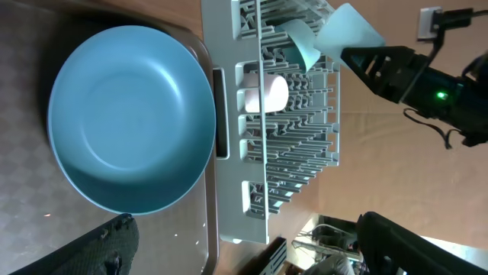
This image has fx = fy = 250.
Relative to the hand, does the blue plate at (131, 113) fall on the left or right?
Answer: Left.
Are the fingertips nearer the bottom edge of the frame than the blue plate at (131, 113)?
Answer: Yes.
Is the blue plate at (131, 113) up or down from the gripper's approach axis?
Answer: Down.
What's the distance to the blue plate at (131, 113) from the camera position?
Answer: 30.0 centimetres.
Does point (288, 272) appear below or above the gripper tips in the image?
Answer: Below.
